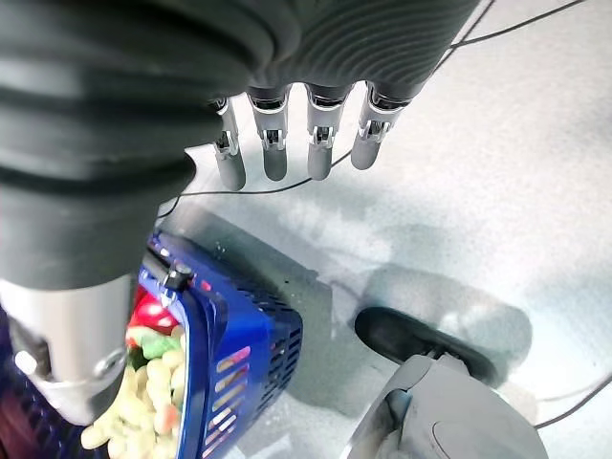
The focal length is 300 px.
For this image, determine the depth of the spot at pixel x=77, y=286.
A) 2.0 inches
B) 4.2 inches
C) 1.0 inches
A

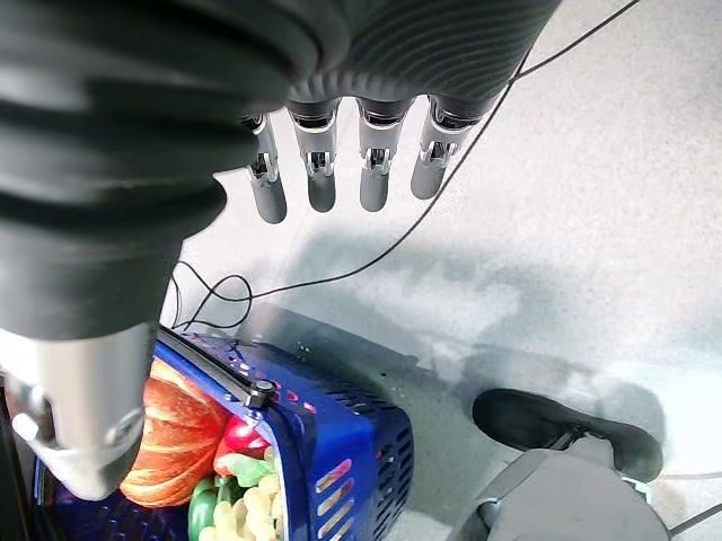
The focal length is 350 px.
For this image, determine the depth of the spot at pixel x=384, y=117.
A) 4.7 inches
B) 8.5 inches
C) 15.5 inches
A

